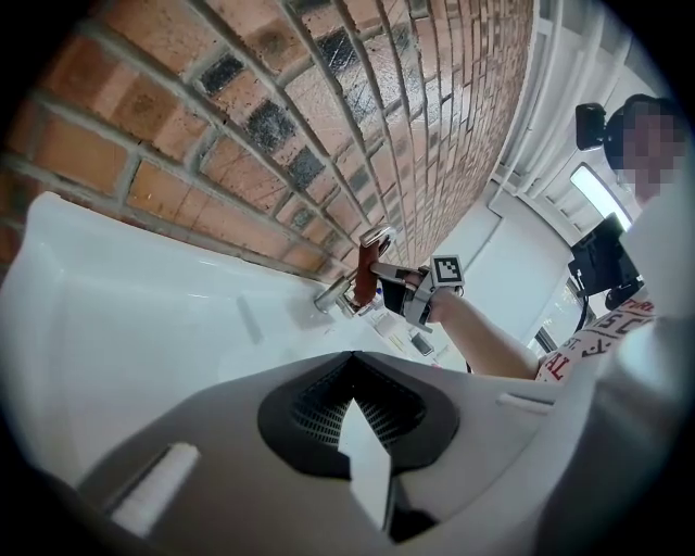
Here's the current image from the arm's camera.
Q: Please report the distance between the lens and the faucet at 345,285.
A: About 39.4 cm.
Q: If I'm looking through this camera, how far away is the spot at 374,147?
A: About 23.7 cm.
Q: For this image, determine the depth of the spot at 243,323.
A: About 21.1 cm.
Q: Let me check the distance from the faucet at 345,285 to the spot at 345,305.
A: About 5.1 cm.
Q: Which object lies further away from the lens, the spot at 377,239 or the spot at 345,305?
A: The spot at 345,305.
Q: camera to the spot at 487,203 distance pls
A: About 142.3 cm.
